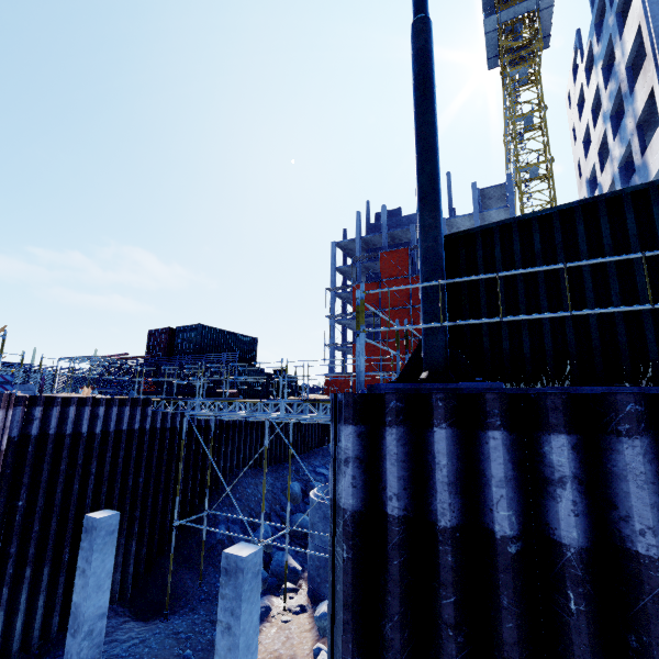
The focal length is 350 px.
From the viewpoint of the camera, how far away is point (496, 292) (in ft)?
16.8

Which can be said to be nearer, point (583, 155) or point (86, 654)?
point (86, 654)

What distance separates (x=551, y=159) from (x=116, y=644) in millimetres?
38838

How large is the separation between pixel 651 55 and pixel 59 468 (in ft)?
103

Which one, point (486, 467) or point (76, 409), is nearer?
point (486, 467)

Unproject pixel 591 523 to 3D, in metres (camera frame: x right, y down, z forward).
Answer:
(2.19, 1.62, 2.90)

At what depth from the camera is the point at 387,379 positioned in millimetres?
42888

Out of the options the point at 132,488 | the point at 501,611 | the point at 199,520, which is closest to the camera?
the point at 501,611

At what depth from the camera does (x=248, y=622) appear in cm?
708

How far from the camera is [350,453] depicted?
3858 millimetres

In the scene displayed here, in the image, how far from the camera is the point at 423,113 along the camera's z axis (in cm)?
508

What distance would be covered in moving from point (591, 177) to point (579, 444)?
37595 millimetres

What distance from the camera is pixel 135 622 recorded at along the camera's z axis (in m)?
12.5

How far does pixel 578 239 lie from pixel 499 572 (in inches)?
161

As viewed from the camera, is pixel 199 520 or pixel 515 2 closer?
pixel 199 520

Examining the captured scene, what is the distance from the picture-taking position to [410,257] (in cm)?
4764

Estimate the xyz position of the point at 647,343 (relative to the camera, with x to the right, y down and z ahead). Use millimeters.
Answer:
(3683, 161, 4027)

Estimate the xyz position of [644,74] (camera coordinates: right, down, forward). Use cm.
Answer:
(1653, -1339, 1836)

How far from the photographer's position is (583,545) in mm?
2842

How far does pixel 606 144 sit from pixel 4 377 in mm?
40517

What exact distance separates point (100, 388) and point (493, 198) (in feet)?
186

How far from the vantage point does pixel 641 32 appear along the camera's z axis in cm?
1889

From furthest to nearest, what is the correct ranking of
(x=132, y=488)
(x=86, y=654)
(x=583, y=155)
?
(x=583, y=155) → (x=132, y=488) → (x=86, y=654)
